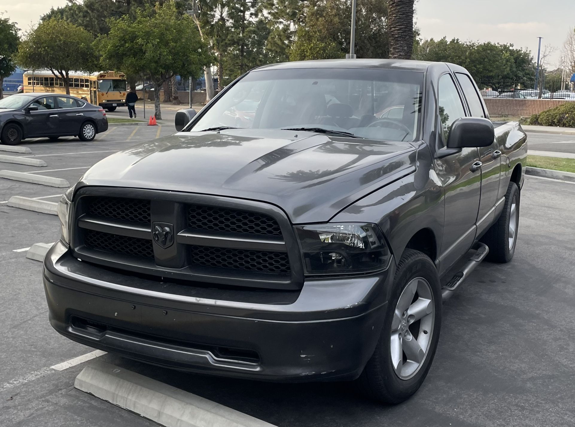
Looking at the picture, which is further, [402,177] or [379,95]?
[379,95]

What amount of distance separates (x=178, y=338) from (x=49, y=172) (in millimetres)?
11075

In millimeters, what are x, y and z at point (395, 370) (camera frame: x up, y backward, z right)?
(-816, -3275, 563)

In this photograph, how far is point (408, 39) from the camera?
61.2 ft

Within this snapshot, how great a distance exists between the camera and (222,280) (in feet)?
9.58

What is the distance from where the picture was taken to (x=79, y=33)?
43.5 metres

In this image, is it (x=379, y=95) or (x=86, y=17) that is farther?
(x=86, y=17)

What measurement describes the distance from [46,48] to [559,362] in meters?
42.7

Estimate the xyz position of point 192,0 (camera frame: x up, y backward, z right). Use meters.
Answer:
(18.61, -55.22, -8.32)

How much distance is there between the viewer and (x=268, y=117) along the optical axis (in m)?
4.42

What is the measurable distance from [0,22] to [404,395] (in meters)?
46.4

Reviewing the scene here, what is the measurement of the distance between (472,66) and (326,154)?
64880mm

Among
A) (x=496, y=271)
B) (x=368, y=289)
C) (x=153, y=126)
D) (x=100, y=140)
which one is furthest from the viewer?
(x=153, y=126)

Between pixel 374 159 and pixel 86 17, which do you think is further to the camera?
pixel 86 17

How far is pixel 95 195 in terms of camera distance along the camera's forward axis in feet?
10.6

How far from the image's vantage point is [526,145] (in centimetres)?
693

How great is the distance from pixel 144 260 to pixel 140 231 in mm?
159

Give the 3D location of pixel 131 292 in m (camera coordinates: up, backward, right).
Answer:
(-0.37, -2.99, -0.74)

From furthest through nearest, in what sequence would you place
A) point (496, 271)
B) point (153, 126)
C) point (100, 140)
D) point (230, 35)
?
point (230, 35) > point (153, 126) > point (100, 140) > point (496, 271)

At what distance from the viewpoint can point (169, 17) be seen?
3609 cm

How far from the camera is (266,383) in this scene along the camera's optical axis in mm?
3697

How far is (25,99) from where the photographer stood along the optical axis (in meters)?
19.3

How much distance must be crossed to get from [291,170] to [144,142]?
53.5 inches
